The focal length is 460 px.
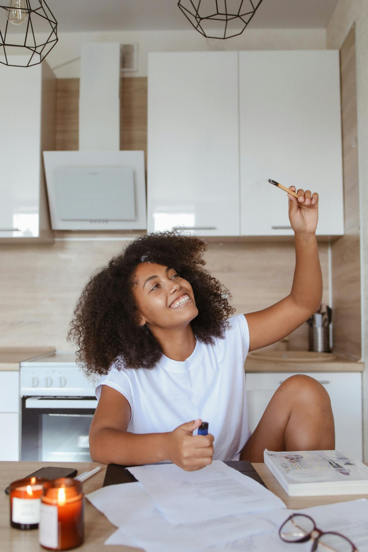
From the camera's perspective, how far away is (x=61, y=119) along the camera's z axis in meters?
2.78

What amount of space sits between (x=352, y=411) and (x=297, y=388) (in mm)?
1102

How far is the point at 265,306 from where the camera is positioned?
269 cm

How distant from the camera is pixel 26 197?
2432 millimetres

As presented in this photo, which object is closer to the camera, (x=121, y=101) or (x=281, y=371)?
(x=281, y=371)

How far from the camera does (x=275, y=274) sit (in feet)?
8.86

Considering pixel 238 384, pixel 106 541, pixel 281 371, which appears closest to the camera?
pixel 106 541

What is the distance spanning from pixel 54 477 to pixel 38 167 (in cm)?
197

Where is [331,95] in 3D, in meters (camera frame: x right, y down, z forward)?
(0.77, -0.94, 2.38)

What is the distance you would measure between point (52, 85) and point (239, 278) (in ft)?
5.18

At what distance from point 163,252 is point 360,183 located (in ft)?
3.71

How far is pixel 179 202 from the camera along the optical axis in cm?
238

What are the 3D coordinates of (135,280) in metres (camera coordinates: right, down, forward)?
(-0.15, 0.01, 1.39)

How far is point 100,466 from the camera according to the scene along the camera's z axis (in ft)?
2.89

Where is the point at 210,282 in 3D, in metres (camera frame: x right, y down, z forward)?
(0.10, 0.02, 1.65)

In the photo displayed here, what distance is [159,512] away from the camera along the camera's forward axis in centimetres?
67

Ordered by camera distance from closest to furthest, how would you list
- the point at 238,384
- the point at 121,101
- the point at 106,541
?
the point at 106,541
the point at 238,384
the point at 121,101

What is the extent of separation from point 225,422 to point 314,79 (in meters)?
1.91

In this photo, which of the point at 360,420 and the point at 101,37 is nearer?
the point at 360,420

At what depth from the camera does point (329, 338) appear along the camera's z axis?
2.54 metres

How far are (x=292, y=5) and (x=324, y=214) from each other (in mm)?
1185

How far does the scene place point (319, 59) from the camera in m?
2.40
